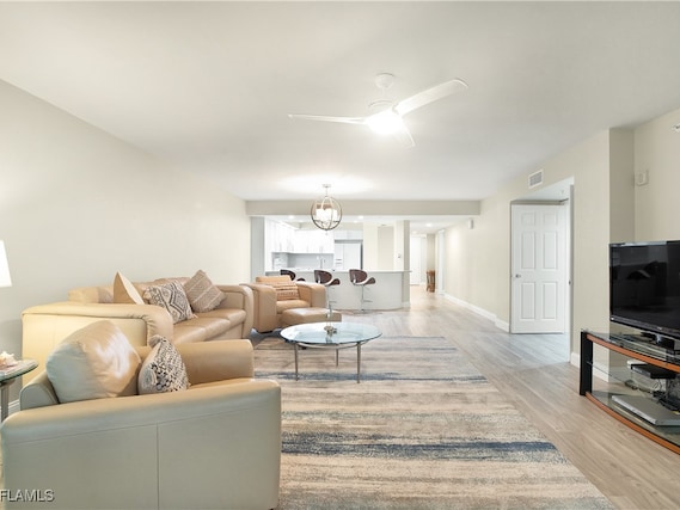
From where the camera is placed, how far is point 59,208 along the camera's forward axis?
311cm

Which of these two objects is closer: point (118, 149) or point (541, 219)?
point (118, 149)

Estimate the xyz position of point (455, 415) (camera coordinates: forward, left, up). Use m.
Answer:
(2.66, -0.91, -1.25)

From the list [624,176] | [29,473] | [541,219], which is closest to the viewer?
[29,473]

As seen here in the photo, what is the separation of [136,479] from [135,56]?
2.33 m

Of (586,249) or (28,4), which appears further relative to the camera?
(586,249)

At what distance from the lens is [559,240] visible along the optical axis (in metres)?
5.49

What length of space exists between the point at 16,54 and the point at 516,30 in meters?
3.03

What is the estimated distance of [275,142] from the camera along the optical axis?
151 inches

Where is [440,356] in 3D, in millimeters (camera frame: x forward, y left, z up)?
(4253, -1250, -1260)

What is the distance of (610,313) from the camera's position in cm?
309

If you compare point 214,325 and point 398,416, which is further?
point 214,325

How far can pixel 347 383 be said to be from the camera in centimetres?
337

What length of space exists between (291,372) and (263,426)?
7.63 ft

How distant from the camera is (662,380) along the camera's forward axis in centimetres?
266

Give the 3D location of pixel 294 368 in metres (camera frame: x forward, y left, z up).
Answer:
(3.89, 0.50, -1.27)

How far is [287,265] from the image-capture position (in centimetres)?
1067

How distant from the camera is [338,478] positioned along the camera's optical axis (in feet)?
6.32

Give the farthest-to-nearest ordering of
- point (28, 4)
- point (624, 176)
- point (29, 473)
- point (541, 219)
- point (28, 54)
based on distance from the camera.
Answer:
point (541, 219), point (624, 176), point (28, 54), point (28, 4), point (29, 473)

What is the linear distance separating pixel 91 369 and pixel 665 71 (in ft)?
12.2

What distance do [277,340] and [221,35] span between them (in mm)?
4065

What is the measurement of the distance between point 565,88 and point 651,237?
5.64ft

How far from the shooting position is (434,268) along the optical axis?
1344cm
